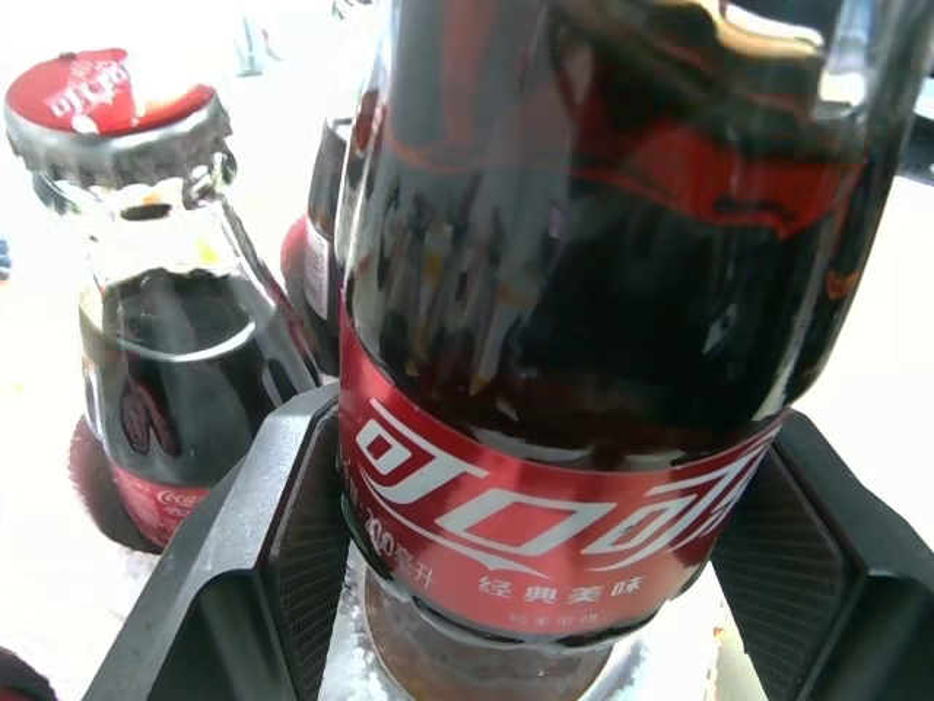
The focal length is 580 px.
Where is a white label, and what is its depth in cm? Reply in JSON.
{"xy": [318, 249], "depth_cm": 17.2}
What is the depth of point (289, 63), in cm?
44.4
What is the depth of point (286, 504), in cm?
6.6
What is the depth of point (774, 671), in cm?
6.9
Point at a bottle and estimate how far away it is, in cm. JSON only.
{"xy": [193, 336], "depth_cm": 10.8}
